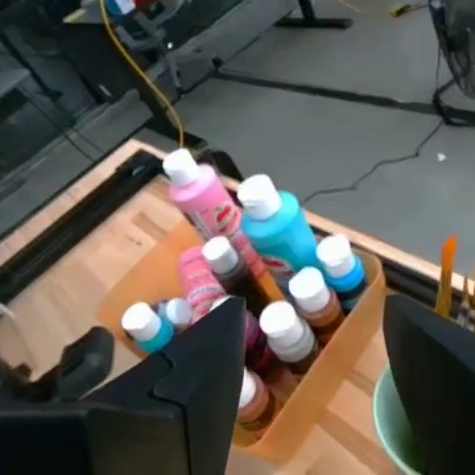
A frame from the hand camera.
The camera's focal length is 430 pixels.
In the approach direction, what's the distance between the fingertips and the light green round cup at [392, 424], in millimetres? 98 millimetres
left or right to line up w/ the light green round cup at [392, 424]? Right
